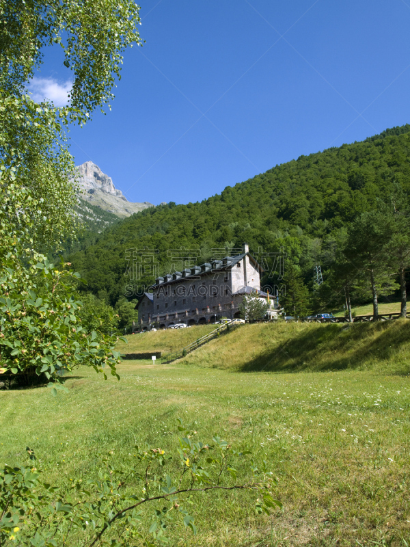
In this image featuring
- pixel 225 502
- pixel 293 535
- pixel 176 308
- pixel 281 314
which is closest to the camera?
pixel 293 535

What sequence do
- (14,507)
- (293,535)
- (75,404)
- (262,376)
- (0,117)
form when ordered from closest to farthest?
(14,507), (293,535), (0,117), (75,404), (262,376)

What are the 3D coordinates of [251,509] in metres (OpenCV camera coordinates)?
(0.68, 3.43, 4.77)

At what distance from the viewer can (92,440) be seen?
356 inches

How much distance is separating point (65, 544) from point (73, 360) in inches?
121

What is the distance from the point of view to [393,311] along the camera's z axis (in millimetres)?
48469

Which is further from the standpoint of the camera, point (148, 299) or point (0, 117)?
point (148, 299)

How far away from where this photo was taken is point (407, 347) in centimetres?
2028

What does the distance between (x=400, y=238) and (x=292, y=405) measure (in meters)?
21.6

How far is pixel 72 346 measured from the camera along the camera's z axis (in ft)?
10.0

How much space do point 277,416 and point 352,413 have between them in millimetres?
1782

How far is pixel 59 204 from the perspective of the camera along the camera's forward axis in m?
13.1

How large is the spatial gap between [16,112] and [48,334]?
554 cm

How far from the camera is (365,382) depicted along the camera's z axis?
51.5 ft

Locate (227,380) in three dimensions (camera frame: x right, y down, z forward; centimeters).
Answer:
(144, 695, 2138)

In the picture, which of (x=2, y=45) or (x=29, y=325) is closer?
(x=29, y=325)

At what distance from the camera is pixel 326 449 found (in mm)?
5867

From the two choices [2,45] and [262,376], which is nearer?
[2,45]

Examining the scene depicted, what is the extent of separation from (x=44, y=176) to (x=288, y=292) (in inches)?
2152

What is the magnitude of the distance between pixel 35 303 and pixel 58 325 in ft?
0.91

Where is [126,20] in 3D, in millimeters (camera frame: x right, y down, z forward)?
(-2470, -7971, 10383)

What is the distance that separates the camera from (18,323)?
290 centimetres

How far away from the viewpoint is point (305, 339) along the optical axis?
28906 millimetres
